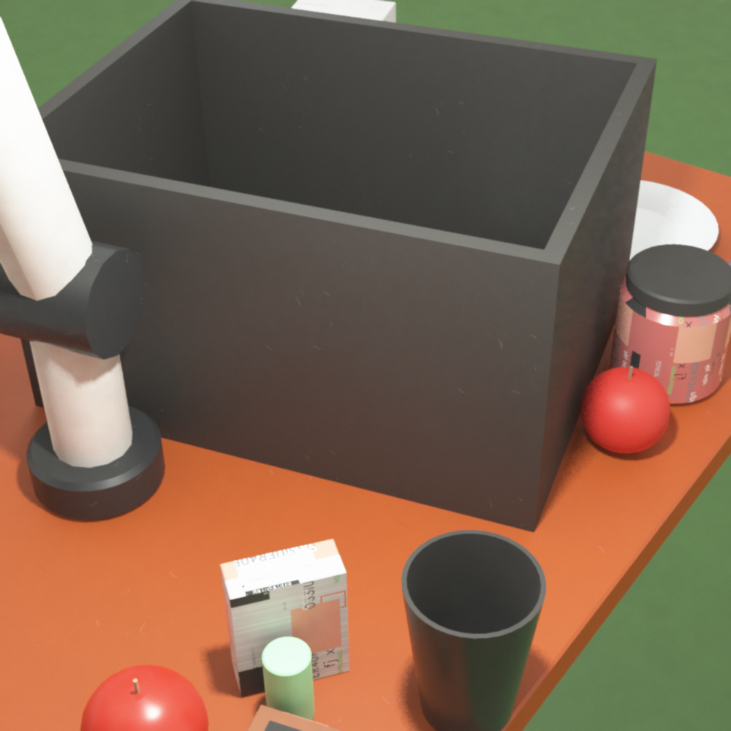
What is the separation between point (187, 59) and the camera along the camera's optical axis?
107.6 cm

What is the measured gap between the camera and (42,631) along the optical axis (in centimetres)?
80.9

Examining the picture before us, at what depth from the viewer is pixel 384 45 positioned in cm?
102.0

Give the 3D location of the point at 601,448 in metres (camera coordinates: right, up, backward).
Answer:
(0.175, -0.062, -0.940)

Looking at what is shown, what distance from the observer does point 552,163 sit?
102.7 cm

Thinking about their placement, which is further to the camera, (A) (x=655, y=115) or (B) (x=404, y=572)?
(A) (x=655, y=115)

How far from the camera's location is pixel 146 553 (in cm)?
86.2

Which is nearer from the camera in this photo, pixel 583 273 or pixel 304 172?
pixel 583 273

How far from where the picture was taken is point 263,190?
1.150 meters

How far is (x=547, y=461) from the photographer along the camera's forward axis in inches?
33.79

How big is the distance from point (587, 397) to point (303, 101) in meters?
0.364

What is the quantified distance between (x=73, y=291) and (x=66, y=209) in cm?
5.4

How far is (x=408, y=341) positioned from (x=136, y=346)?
21.4cm

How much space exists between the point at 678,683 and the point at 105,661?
3.989ft

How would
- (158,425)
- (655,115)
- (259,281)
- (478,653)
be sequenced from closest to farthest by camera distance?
(478,653)
(259,281)
(158,425)
(655,115)

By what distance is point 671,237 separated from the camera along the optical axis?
1160 millimetres

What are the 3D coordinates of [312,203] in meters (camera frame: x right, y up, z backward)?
(-0.048, 0.145, -1.138)
